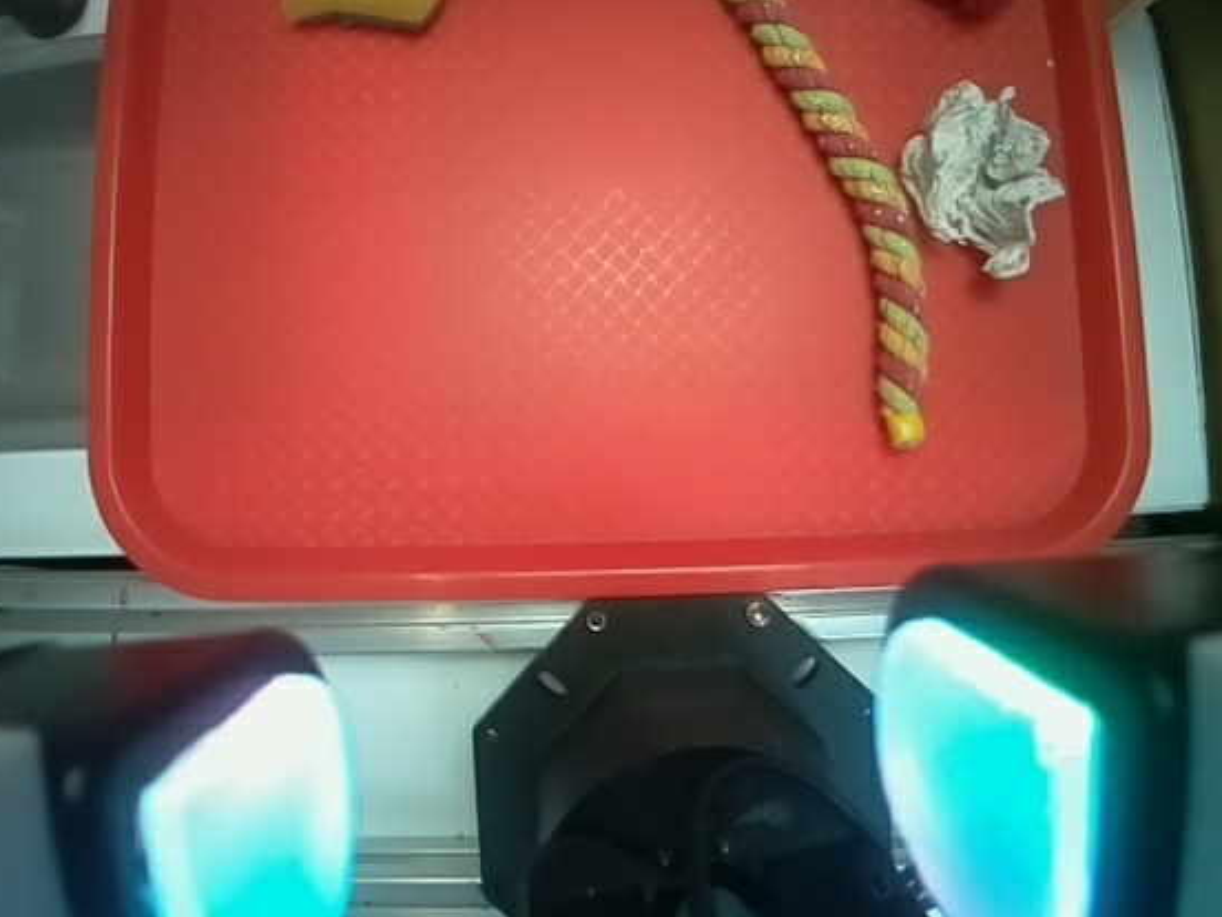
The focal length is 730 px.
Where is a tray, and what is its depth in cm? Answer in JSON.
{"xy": [616, 517], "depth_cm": 28.1}
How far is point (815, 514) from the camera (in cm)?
28.3
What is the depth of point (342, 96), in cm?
28.6
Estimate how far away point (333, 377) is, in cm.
28.1
